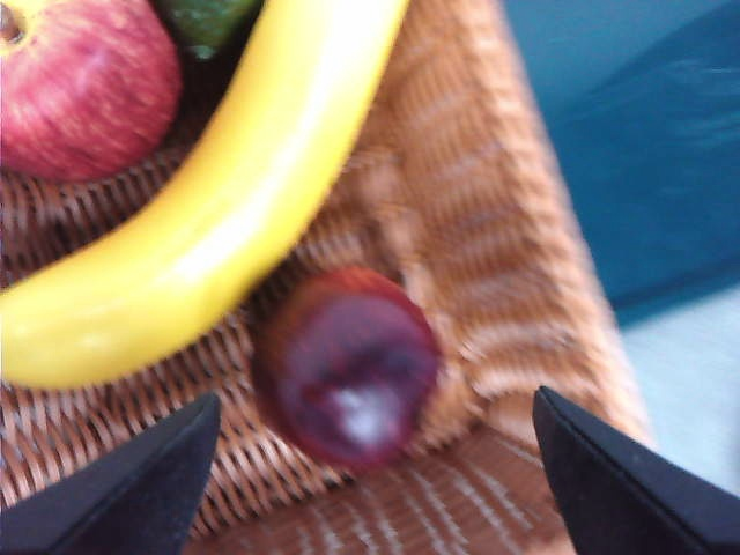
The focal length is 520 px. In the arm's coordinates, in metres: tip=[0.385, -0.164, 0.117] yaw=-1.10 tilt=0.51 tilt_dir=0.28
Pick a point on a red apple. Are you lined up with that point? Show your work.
Red apple: at (81, 87)
Going straight down, the gripper lands at: (373, 396)
Offset right in the image ≈ -0.078 m
Offset up in the image ≈ 0.082 m
Image right, in the arm's axes = (cos(yaw), sin(yaw)) = (cos(-1.10), sin(-1.10)) = (0.454, -0.891)
Image up, in the arm's axes = (-sin(yaw), cos(yaw)) = (0.891, 0.454)
Move = offset right × image right + offset up × image up = -0.078 × (0.454, -0.891) + 0.082 × (0.891, 0.454) = (0.038, 0.107) m
Goal = tip + move = (0.385, -0.164) + (0.038, 0.107) = (0.423, -0.057) m
Length of the move = √(0.038² + 0.107²) = 0.114 m
Lined up (within 0.02 m)? 0.114 ≥ 0.02, so no
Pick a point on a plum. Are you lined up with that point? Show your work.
Plum: at (348, 368)
Going straight down, the gripper lands at: (373, 396)
Offset right in the image ≈ -0.006 m
Offset up in the image ≈ 0.008 m
Image right, in the arm's axes = (cos(yaw), sin(yaw)) = (cos(-1.10), sin(-1.10)) = (0.454, -0.891)
Image up, in the arm's axes = (-sin(yaw), cos(yaw)) = (0.891, 0.454)
Move = offset right × image right + offset up × image up = -0.006 × (0.454, -0.891) + 0.008 × (0.891, 0.454) = (0.004, 0.009) m
Goal = tip + move = (0.385, -0.164) + (0.004, 0.009) = (0.389, -0.155) m
Length of the move = √(0.004² + 0.009²) = 0.010 m
Lined up (within 0.02 m)? 0.010 < 0.02, so yes
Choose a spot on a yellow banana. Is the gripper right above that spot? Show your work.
Yellow banana: at (195, 244)
Going straight down, the gripper lands at: (373, 396)
Offset right in the image ≈ -0.052 m
Offset up in the image ≈ 0.045 m
Image right, in the arm's axes = (cos(yaw), sin(yaw)) = (cos(-1.10), sin(-1.10)) = (0.454, -0.891)
Image up, in the arm's axes = (-sin(yaw), cos(yaw)) = (0.891, 0.454)
Move = offset right × image right + offset up × image up = -0.052 × (0.454, -0.891) + 0.045 × (0.891, 0.454) = (0.016, 0.067) m
Goal = tip + move = (0.385, -0.164) + (0.016, 0.067) = (0.401, -0.097) m
Length of the move = √(0.016² + 0.067²) = 0.069 m
Lined up (within 0.02 m)? 0.069 ≥ 0.02, so no
